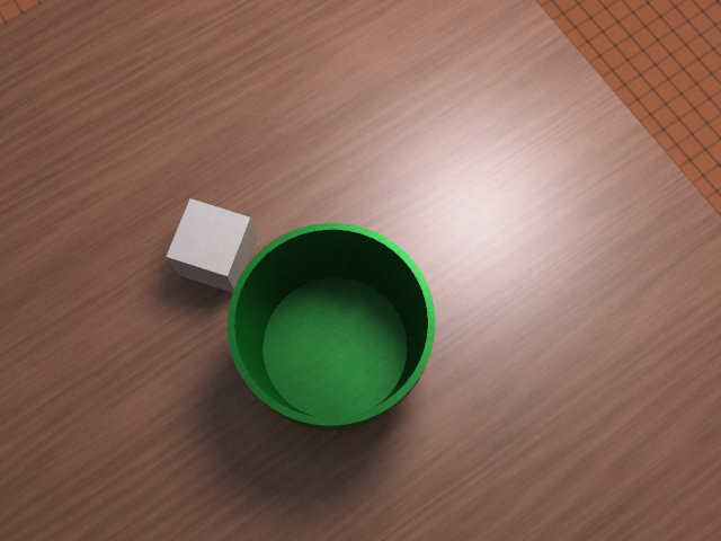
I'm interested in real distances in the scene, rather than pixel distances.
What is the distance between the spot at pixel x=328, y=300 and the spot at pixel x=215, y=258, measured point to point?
0.087m
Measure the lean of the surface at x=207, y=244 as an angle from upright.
90 deg
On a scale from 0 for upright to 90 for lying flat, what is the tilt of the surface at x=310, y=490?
90 deg
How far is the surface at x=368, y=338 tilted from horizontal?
0 deg
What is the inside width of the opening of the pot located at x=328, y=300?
0.120m
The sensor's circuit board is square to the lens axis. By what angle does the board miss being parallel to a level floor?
17 deg
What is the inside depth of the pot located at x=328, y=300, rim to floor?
0.076m
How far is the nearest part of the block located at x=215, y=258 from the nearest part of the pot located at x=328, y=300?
0.018m
